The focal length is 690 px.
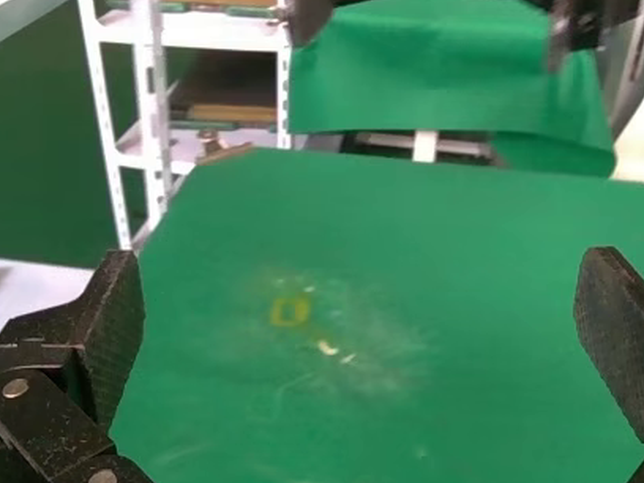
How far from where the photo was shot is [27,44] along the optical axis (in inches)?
109.66

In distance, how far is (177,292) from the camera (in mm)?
570

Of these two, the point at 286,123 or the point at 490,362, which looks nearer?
the point at 490,362

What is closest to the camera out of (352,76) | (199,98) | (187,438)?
(187,438)

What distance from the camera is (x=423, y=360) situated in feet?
1.72

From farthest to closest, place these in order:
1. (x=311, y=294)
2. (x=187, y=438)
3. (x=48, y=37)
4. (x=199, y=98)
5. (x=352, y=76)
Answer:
(x=48, y=37)
(x=199, y=98)
(x=352, y=76)
(x=311, y=294)
(x=187, y=438)

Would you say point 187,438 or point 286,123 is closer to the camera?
point 187,438

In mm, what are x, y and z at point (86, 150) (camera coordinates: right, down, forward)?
(-738, -284, 2125)

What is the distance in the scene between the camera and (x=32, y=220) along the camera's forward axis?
1826 mm

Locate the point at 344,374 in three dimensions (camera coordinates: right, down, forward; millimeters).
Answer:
(17, 98, 508)

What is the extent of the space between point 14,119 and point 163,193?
1840 mm

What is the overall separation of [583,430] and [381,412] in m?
0.14

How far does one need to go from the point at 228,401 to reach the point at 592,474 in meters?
0.25

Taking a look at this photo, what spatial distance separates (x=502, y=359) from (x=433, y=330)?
57 mm

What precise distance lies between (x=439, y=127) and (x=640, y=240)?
694mm

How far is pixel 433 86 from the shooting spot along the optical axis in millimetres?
1305

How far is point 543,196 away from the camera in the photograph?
72.0 cm

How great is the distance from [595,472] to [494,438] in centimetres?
6.6

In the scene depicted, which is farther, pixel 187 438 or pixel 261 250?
pixel 261 250

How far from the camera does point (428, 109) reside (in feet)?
4.34

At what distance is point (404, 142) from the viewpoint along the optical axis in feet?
6.67

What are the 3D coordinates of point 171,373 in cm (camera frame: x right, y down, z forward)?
(-11.0, 9.6, 50.0)

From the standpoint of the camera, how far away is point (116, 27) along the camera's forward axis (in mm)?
1329
